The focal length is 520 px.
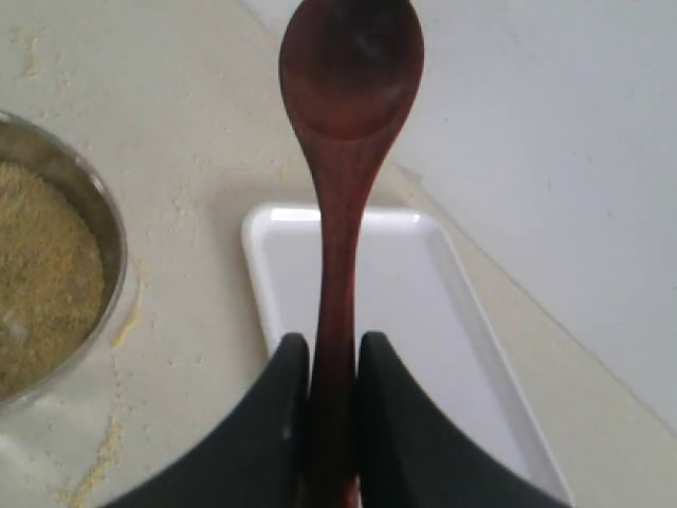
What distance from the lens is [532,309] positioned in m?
0.48

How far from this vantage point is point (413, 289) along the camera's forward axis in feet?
1.35

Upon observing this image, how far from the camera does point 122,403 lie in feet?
0.86

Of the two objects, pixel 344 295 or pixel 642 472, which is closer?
pixel 344 295

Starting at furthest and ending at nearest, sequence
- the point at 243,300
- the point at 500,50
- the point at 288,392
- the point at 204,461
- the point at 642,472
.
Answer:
the point at 642,472, the point at 500,50, the point at 243,300, the point at 288,392, the point at 204,461

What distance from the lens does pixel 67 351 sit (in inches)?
8.50

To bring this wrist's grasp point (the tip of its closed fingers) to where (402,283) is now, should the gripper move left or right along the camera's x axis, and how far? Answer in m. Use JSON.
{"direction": "right", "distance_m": 0.052}

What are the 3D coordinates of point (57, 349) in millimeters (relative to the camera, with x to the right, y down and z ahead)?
(-114, 48, 215)

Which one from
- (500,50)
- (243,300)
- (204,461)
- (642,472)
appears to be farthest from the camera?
(642,472)

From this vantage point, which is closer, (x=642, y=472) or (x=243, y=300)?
(x=243, y=300)

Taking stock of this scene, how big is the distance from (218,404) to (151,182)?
0.15 m

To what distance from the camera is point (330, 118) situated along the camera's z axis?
107 millimetres

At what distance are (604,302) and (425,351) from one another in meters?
0.18

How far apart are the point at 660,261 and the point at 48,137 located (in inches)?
16.78

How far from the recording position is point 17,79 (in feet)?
1.07

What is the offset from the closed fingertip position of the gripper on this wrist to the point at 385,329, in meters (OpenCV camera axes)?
(0.036, 0.038, 0.253)

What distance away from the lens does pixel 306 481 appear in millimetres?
95

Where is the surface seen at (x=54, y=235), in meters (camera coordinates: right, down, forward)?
(-0.131, 0.001, 0.244)

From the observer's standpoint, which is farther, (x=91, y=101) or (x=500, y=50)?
(x=500, y=50)

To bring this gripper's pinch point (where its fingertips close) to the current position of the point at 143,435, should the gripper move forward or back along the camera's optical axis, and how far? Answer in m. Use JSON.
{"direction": "forward", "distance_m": 0.140}

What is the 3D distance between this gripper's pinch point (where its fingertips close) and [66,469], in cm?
18.4

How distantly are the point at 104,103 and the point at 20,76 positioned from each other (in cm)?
4.9

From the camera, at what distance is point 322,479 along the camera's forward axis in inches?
3.73

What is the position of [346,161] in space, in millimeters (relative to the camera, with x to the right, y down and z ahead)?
(2, -15, 107)

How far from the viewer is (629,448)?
1.438ft

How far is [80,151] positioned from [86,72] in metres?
0.07

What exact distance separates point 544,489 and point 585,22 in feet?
1.05
